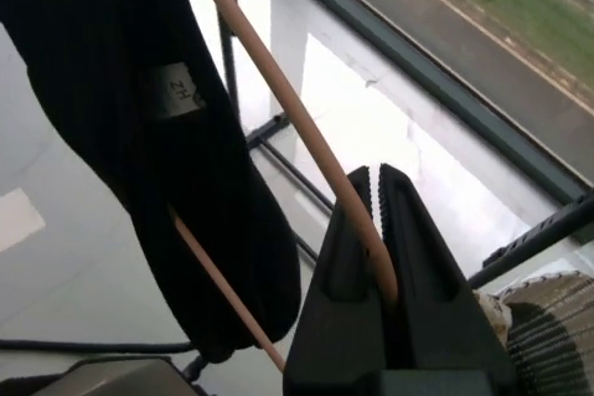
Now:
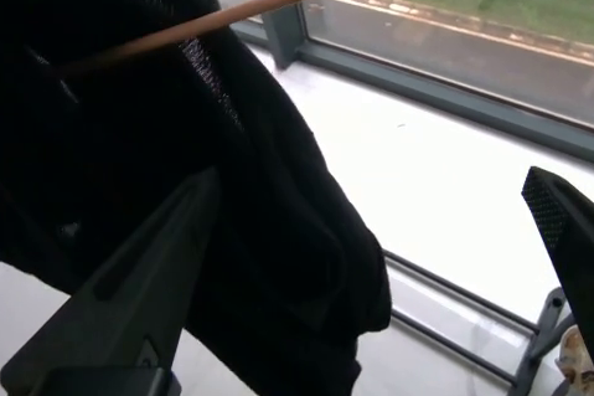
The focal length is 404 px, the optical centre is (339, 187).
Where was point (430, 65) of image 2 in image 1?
[425, 37]
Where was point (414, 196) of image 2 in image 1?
[365, 155]
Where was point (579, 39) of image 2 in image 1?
[564, 65]
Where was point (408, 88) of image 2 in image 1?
[396, 52]
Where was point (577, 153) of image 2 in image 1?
[521, 167]
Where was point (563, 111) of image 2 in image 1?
[524, 125]
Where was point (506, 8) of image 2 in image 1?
[512, 8]
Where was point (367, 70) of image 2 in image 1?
[364, 19]
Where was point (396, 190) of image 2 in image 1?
[350, 144]
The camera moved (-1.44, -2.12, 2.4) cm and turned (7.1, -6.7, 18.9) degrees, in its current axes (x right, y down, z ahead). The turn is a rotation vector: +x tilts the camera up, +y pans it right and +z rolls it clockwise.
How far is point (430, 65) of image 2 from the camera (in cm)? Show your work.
In image 1: (425, 37)
Lens distortion: small
Without the rotation = (425, 37) rotated by (-7.1, 6.7, -18.9) degrees = (425, 61)
Disparity in x = 425 − 430 = -5 px, too small to triangulate
Depth ≈ 149.1 cm
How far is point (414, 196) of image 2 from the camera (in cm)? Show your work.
In image 1: (365, 155)
Lens distortion: small
Without the rotation = (365, 155) rotated by (-7.1, 6.7, -18.9) degrees = (408, 190)
Disparity in x = 408 − 414 = -6 px, too small to triangulate
Depth ≈ 129.7 cm
